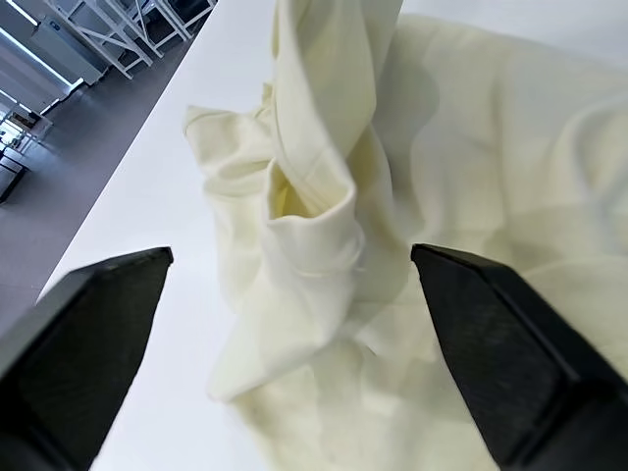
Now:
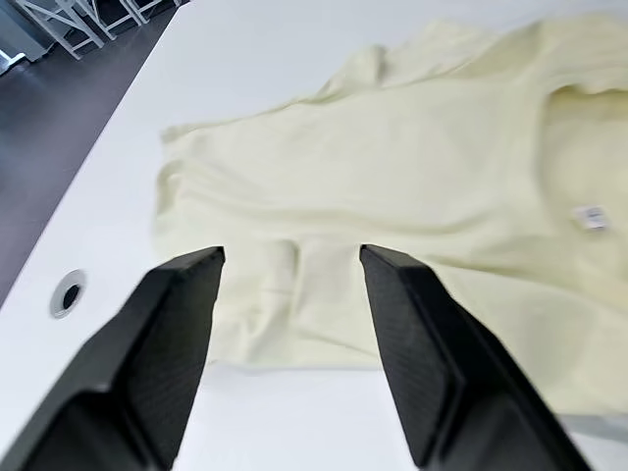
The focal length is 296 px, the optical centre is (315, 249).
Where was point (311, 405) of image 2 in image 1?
out of view
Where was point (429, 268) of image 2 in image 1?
on the gripper
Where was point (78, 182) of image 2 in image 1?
[119, 175]
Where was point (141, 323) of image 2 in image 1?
on the gripper
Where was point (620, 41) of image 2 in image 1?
out of view
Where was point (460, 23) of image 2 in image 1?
out of view
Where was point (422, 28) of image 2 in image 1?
out of view
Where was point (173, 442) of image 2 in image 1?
on the gripper
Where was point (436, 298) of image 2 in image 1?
on the gripper
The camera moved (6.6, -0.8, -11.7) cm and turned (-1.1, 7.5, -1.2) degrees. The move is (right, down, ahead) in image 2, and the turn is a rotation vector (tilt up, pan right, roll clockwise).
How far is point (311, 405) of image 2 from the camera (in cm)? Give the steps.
Same point in image 1: out of view, so can't triangulate
Depth by eye ≈ 19.4 cm
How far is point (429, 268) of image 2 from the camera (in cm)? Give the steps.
Same point in image 1: it moves with the camera, so can't triangulate
Depth by eye ≈ 7.3 cm
